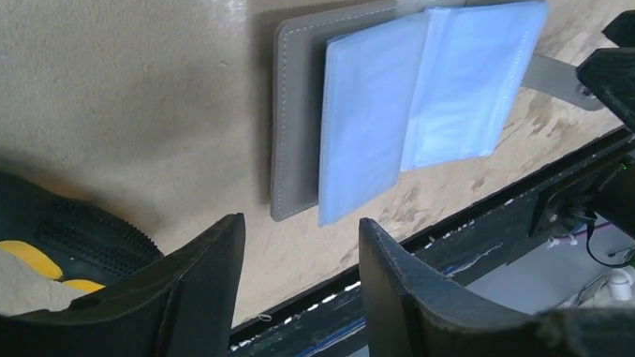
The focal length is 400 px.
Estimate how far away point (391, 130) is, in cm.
19.7
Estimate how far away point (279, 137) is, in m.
0.166
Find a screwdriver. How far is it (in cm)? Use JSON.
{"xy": [82, 247], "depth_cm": 13.8}
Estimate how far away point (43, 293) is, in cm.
17.5
